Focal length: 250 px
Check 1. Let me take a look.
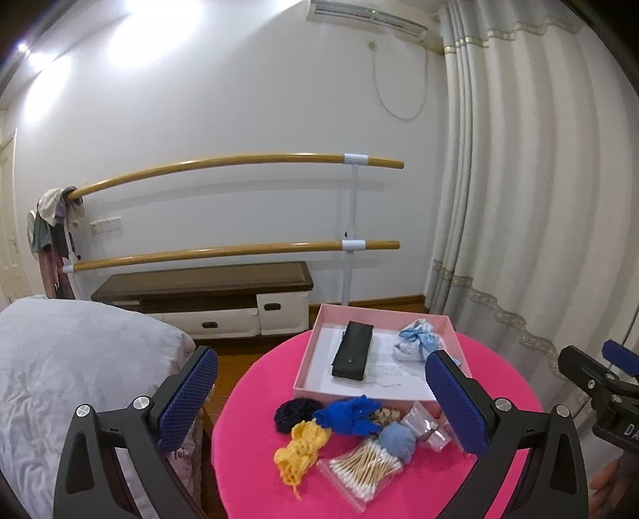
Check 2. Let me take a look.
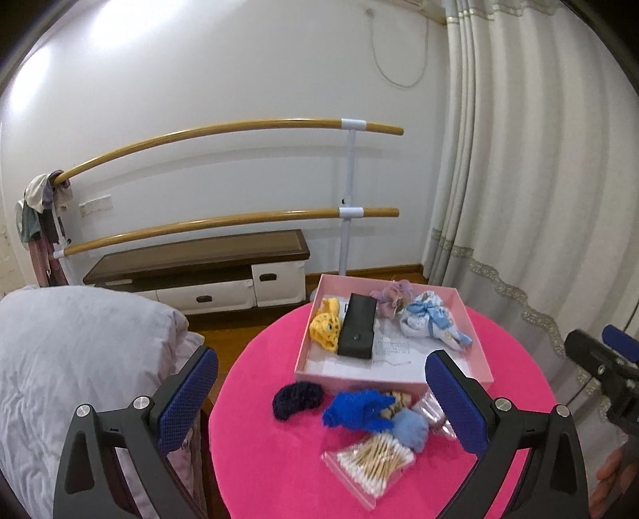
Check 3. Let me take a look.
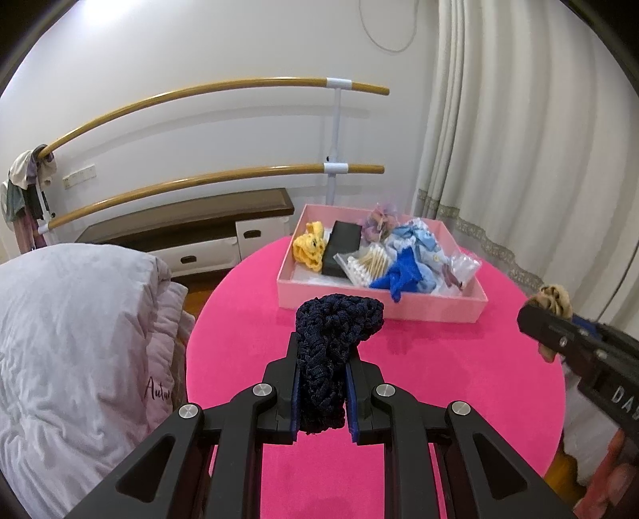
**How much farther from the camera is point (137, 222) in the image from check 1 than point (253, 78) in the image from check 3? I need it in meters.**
0.473

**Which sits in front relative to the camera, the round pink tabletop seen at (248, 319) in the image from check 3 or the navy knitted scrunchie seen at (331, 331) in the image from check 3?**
navy knitted scrunchie

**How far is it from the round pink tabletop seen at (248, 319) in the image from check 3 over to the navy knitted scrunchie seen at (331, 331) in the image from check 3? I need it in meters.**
0.269

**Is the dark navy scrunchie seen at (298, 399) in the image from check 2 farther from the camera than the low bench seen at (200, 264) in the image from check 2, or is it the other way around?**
low bench

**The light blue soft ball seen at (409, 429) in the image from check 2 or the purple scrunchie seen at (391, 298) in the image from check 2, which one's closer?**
light blue soft ball

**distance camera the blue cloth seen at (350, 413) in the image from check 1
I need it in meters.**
0.301

